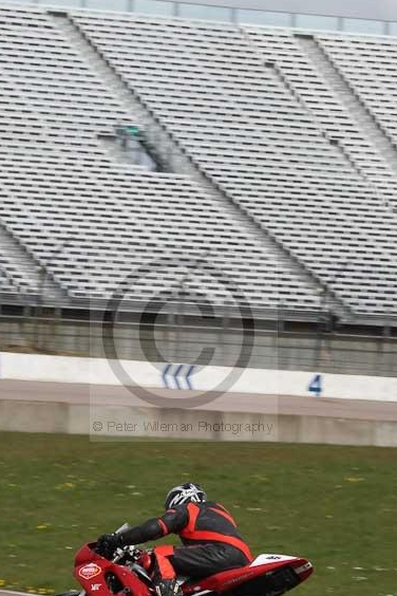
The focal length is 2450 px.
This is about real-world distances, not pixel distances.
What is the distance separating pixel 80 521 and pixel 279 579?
47.2 feet

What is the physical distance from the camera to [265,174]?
7698 centimetres

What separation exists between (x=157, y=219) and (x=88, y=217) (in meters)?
2.24

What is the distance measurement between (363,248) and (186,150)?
6.62 metres

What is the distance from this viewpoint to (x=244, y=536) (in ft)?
92.7

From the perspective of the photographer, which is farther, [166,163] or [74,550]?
[166,163]

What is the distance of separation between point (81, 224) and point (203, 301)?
17.4 ft

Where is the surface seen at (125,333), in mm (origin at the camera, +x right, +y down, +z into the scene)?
(-1918, 924, 64109)

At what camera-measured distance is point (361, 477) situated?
35.3 m

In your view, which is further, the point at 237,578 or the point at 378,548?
the point at 378,548

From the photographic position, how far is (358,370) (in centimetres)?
6681

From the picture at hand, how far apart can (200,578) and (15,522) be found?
1363 cm

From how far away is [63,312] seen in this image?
65.2 metres

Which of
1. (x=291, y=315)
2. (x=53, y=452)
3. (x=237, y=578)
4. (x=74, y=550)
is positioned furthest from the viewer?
(x=291, y=315)

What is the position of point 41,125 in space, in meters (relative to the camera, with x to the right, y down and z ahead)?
(-4.77, -5.25, 74.66)

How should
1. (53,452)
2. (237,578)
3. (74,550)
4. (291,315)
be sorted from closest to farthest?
(237,578)
(74,550)
(53,452)
(291,315)

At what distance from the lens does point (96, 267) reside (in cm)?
6814

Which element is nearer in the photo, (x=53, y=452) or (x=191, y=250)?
(x=53, y=452)

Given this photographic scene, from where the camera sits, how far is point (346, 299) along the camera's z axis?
231 ft

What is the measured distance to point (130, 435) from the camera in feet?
139

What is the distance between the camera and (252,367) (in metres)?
64.9

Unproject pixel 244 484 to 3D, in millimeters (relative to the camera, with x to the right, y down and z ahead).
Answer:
(637, 2585, 33990)

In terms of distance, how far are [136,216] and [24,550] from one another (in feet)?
150
